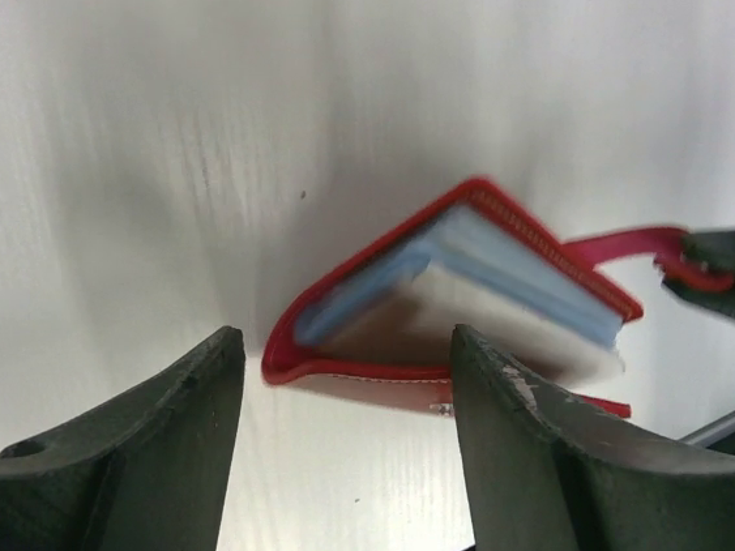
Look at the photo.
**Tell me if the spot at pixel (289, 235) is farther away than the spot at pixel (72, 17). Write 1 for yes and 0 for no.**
1

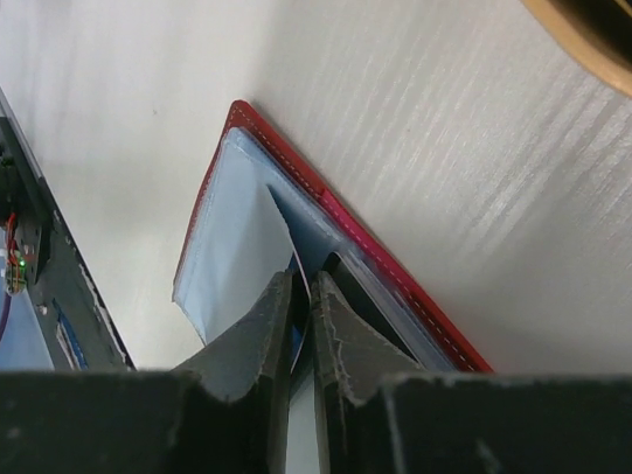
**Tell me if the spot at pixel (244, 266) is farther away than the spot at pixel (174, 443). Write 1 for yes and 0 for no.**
1

